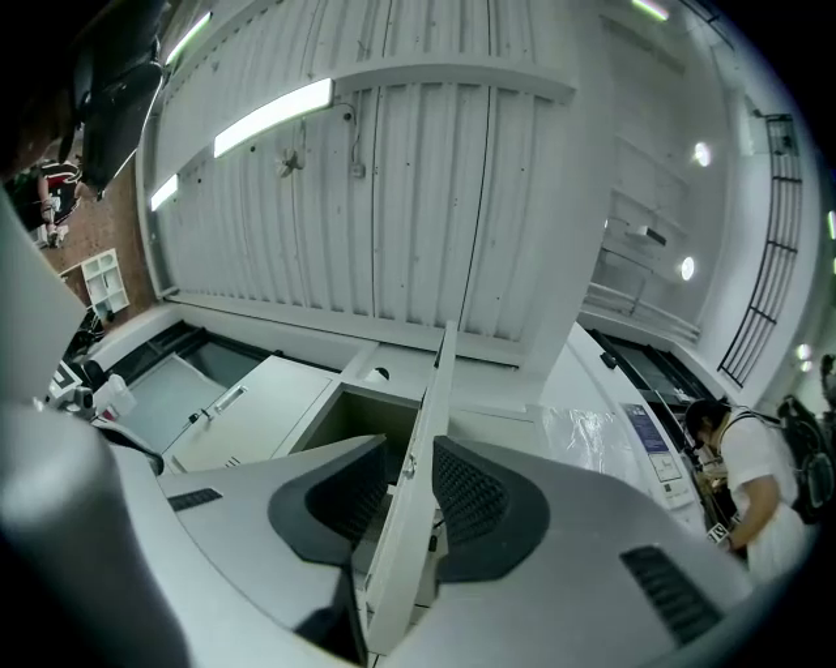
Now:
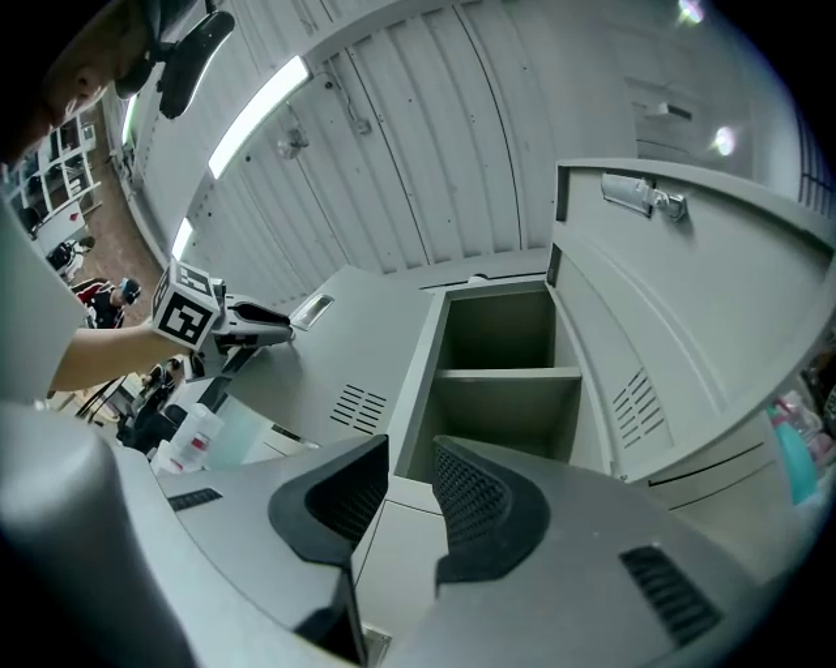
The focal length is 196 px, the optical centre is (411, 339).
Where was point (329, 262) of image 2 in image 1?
[286, 278]
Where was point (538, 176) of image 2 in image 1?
[493, 273]
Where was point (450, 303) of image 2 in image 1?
[341, 391]
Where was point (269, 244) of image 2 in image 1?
[238, 237]
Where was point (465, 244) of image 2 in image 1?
[411, 310]
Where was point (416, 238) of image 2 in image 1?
[369, 289]
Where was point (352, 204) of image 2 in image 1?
[323, 236]
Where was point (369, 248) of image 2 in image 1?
[324, 282]
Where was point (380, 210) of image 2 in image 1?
[346, 253]
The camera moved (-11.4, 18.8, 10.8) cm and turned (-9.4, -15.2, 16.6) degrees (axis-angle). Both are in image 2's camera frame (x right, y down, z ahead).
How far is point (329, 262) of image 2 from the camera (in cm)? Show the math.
Match in image 1: (286, 278)
Lens distortion: too large to triangulate
Depth ~ 183.1 cm
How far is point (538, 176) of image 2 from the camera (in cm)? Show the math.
Match in image 1: (493, 273)
Lens distortion: too large to triangulate
Depth ~ 91.6 cm
